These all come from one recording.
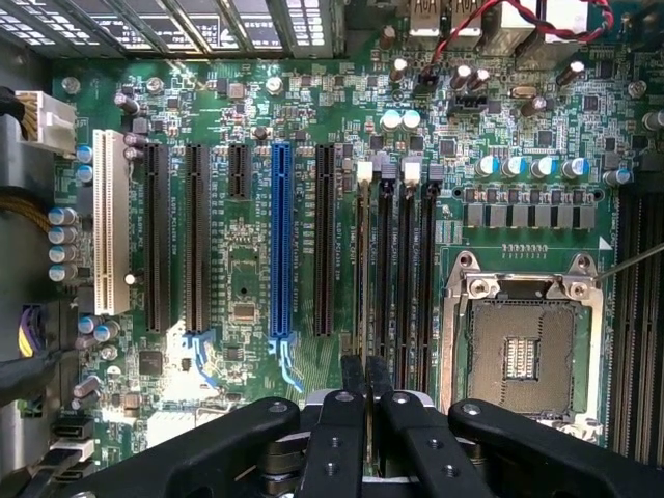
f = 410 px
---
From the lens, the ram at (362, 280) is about 0.196 m away.
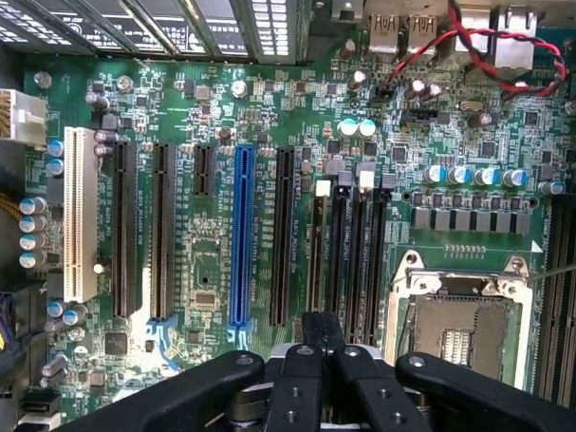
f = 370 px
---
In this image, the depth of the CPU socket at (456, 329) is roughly 0.197 m.
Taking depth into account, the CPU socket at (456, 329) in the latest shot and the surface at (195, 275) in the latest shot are 0.143 m apart.
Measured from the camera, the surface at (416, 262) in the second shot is 0.196 m away.
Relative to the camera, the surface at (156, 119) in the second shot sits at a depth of 0.193 m.
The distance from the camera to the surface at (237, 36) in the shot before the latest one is 0.179 m.
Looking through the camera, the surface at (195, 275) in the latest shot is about 0.199 m away.
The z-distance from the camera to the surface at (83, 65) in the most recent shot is 0.191 m.
